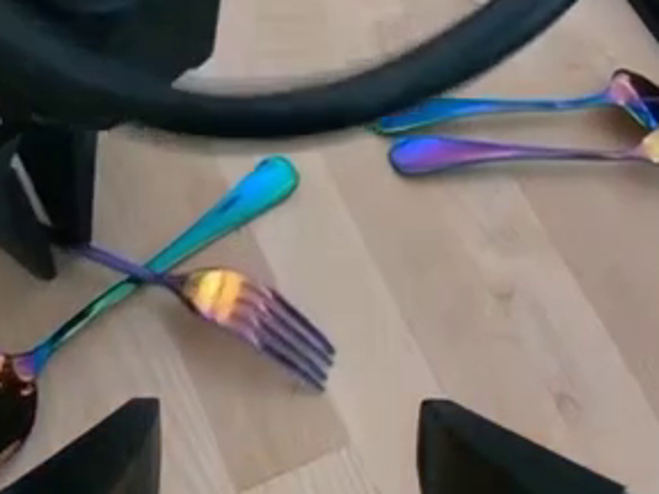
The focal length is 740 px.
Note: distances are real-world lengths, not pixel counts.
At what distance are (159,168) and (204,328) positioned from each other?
7.0cm

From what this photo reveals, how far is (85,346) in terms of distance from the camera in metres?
0.244

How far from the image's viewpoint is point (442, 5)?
1.340ft

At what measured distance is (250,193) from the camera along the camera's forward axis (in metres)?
0.297

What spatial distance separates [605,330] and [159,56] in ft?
0.825

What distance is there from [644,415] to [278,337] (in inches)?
6.52

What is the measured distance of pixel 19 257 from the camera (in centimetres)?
23.2

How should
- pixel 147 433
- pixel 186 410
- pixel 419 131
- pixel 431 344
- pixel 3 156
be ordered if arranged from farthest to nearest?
1. pixel 419 131
2. pixel 431 344
3. pixel 186 410
4. pixel 3 156
5. pixel 147 433

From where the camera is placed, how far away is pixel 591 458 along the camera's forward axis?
0.306 metres

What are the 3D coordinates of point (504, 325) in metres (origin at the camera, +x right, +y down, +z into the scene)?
(0.072, 0.034, 0.322)

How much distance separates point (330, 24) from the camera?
14.51 inches

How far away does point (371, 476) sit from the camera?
0.264 m

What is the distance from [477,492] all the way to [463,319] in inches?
9.04

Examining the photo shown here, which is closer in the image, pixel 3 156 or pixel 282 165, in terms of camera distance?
pixel 3 156

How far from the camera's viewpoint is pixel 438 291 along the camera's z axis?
0.316 meters

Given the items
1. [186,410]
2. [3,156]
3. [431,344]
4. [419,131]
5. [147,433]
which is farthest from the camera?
[419,131]

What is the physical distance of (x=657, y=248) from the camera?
0.383 meters

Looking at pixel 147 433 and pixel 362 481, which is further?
pixel 362 481

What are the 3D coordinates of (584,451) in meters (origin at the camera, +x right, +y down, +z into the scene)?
(0.100, 0.082, 0.306)

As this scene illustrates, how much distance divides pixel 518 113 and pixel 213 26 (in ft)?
0.797

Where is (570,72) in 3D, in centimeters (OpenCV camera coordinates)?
(12.6, -9.2, 42.3)

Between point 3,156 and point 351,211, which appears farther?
point 351,211

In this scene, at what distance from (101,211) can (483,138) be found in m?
0.191
